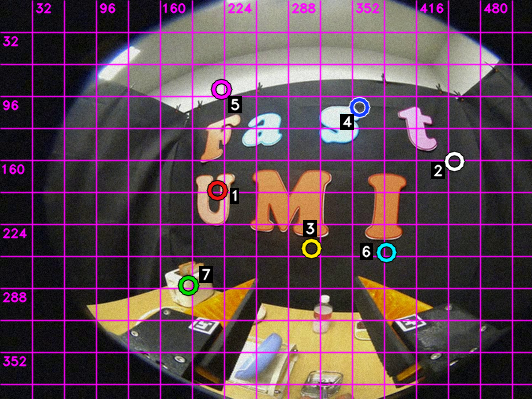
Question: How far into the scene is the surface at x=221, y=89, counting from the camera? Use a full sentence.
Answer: The depth of the surface at x=221, y=89 is 1.088 m.

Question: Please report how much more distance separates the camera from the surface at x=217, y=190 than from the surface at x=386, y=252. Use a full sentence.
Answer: Along the viewing axis, the surface at x=217, y=190 lies beyond the surface at x=386, y=252 by 0.394 m.

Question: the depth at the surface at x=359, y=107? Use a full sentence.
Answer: Along the camera's viewing axis, the surface at x=359, y=107 is 0.668 m out.

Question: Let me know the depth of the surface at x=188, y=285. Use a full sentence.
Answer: Measured from the camera, the surface at x=188, y=285 is 0.600 m away.

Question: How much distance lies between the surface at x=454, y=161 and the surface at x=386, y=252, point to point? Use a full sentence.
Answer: The straight-line distance between the surface at x=454, y=161 and the surface at x=386, y=252 is 0.584 m.

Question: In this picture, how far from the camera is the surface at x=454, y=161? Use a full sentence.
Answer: The distance from the camera to the surface at x=454, y=161 is 0.450 m.

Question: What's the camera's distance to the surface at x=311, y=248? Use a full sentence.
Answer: From the viewpoint of this photo, the surface at x=311, y=248 is 0.707 m away.

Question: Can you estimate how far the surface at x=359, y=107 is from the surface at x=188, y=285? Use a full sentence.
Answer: The surface at x=188, y=285 and the surface at x=359, y=107 sit about 1.154 m from each other.

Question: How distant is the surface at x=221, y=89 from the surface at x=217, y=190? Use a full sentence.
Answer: In the real scene, the surface at x=217, y=190 and the surface at x=221, y=89 are separated by 0.877 m, point to point.

